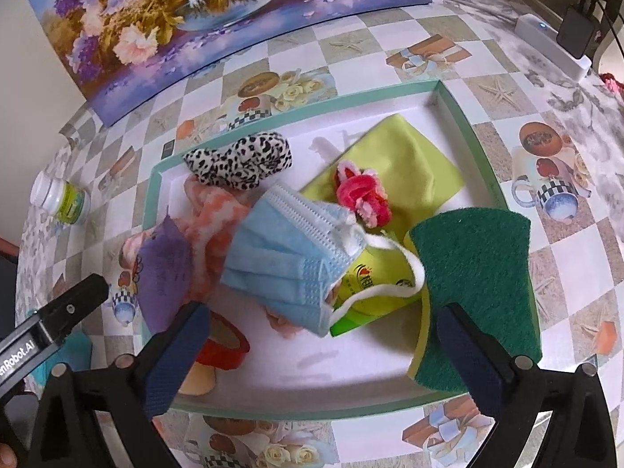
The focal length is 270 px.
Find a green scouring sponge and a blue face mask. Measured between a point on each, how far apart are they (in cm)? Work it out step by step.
Green scouring sponge: at (472, 254), depth ≈ 12.4 cm
Blue face mask: at (295, 246), depth ≈ 13.3 cm
Gap across the image ≈ 9.1 cm
Depth gap = 13.3 - 12.4 = 0.9 cm
Distance = √(gap across the image² + depth gap²) = √(9.1² + 0.9²) = 9.1 cm
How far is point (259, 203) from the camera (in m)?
0.172
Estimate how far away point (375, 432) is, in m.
0.149
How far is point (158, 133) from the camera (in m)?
0.308
